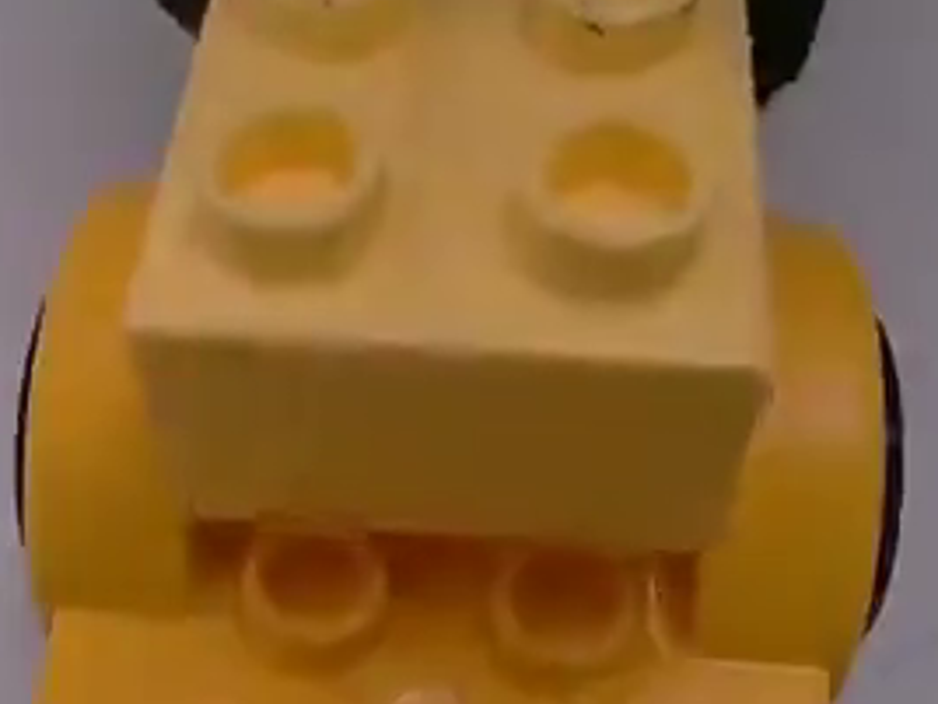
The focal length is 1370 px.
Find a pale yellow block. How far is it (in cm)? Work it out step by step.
Pixel: (453, 236)
Edge pixels: (153, 219), (765, 227)
Span in the image = sqrt((765 - 153)**2 + (227 - 219)**2) = 612 px
True span ~ 3.3 cm
Depth = focal length * true span / span in the image = 1370 * 3.3 / 612 = 7.4 cm
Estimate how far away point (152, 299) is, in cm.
7.1
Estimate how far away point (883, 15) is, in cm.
15.4
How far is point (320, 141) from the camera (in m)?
0.076
